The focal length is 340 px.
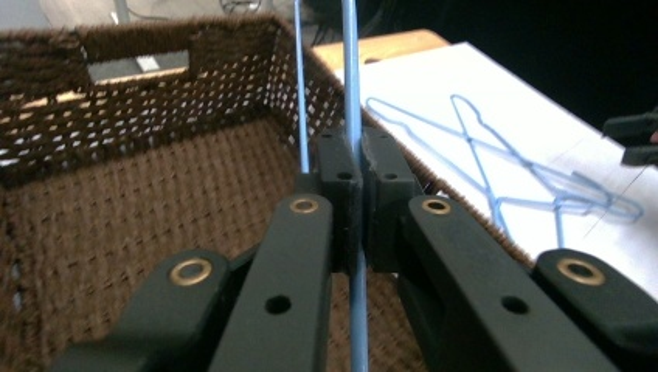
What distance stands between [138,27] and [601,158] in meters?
0.654

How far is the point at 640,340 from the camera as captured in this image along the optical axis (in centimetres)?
4.9

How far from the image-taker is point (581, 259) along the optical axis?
65 millimetres

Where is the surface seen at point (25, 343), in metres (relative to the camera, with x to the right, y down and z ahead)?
(-0.187, 0.097, 0.206)

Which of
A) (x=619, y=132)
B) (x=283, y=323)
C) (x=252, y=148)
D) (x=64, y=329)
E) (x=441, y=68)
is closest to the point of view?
(x=283, y=323)

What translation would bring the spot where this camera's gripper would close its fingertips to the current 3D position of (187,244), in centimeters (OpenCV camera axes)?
(-12.2, 5.2, 16.9)

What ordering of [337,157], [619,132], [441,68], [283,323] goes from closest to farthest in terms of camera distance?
1. [283,323]
2. [337,157]
3. [619,132]
4. [441,68]

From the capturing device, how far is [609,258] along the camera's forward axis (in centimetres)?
39.3

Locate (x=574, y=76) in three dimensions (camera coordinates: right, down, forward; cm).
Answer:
(70.0, -31.2, 95.0)

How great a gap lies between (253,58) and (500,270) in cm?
34.2

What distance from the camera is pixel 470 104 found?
0.551 m

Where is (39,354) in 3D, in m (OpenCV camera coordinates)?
(-0.178, 0.104, 0.206)

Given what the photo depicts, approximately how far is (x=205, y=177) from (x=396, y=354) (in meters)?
0.230

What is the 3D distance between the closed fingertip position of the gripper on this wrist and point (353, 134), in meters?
0.015

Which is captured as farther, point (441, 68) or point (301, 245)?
point (441, 68)

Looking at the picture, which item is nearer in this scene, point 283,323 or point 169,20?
point 283,323

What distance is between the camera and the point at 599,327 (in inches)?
2.02

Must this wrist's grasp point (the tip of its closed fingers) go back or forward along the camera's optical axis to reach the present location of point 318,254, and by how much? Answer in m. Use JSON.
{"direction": "back", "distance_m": 0.044}

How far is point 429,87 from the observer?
1.816 ft

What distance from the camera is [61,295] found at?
23.0cm

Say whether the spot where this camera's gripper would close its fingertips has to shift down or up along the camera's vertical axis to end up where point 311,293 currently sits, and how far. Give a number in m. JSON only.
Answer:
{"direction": "down", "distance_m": 0.022}

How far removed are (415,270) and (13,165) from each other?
33.6 centimetres

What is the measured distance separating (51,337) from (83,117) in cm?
17.3

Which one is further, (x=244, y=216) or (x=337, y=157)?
(x=244, y=216)

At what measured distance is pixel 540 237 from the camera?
1.272 ft

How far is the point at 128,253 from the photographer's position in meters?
0.260

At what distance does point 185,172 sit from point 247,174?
58 millimetres
